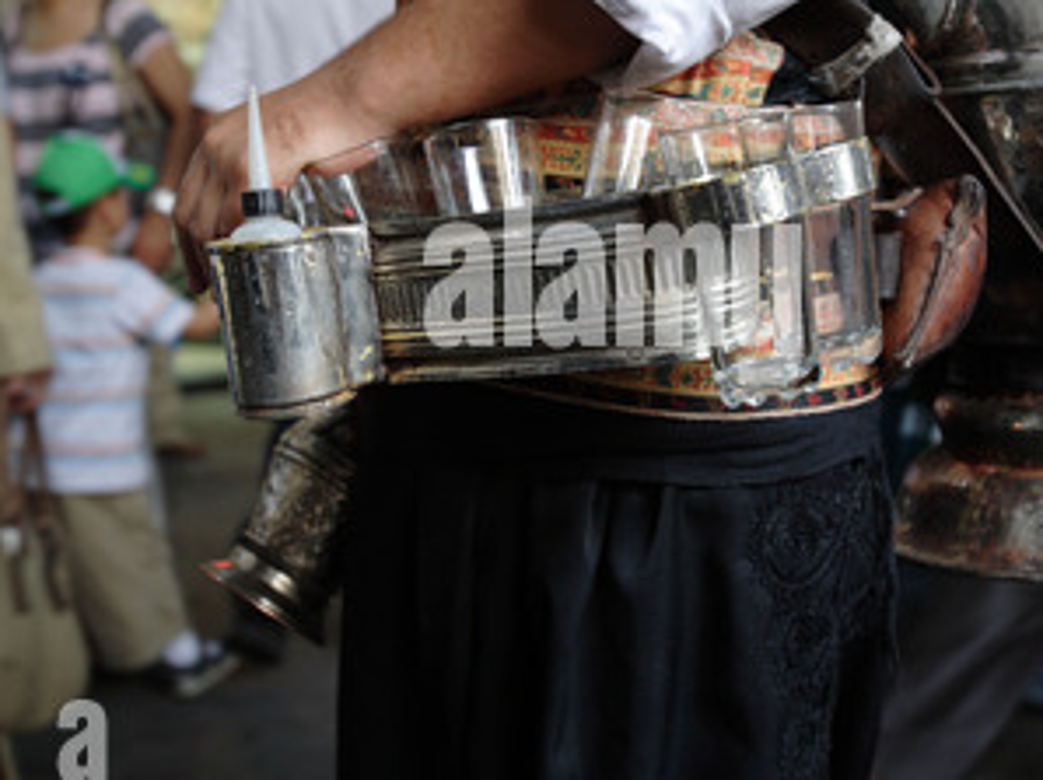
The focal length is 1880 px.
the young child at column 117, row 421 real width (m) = 0.35
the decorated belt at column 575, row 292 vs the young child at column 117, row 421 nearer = decorated belt
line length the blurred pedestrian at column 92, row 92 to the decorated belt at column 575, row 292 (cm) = 221
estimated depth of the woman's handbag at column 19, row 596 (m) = 2.25
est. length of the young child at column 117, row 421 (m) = 0.99
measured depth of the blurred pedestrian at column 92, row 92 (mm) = 3455
